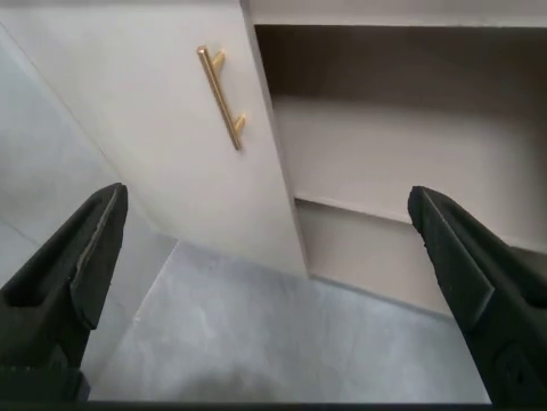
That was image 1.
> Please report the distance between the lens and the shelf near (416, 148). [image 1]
55.4 centimeters.
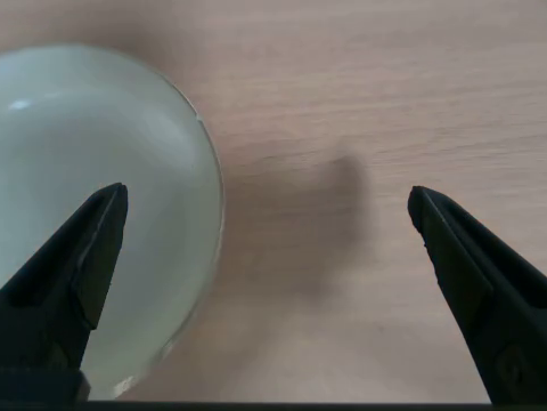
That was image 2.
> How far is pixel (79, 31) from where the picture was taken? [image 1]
41.6 centimeters.
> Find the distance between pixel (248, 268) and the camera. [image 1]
99.5 centimeters.
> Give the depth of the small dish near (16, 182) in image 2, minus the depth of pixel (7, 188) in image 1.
-45.9 centimeters.
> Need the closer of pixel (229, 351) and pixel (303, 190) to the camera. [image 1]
Pixel (303, 190).
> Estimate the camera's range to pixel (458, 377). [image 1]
78.2 centimeters.
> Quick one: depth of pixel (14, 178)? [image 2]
13.6 centimeters.
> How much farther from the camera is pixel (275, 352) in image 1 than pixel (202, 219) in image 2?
74.3 centimeters.
